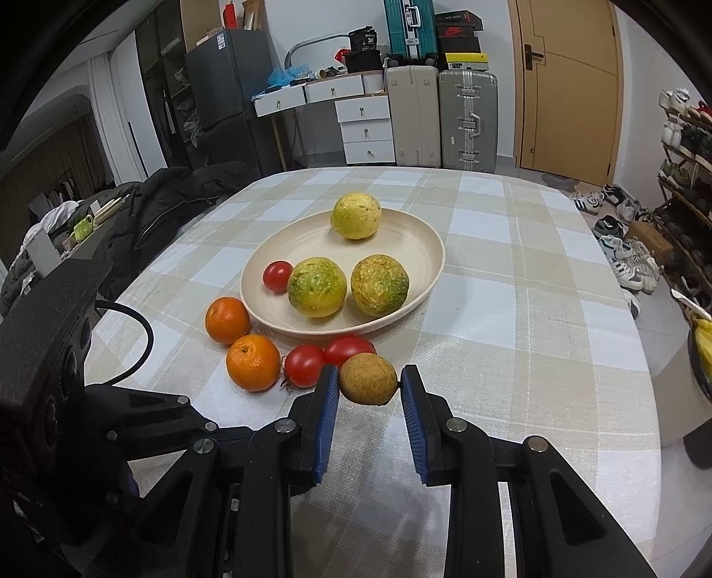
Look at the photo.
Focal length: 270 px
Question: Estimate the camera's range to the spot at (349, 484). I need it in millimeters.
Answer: Roughly 142 mm from the viewpoint.

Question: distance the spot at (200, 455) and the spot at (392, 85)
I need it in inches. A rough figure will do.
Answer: Roughly 77 in in a straight line.

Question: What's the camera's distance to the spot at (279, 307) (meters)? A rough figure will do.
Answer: Somewhere near 0.26 m.

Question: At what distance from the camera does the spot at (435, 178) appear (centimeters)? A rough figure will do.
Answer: 47 cm, roughly.

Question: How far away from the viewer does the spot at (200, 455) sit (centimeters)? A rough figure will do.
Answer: Maybe 6 cm.

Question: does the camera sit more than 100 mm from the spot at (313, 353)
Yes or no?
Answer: Yes

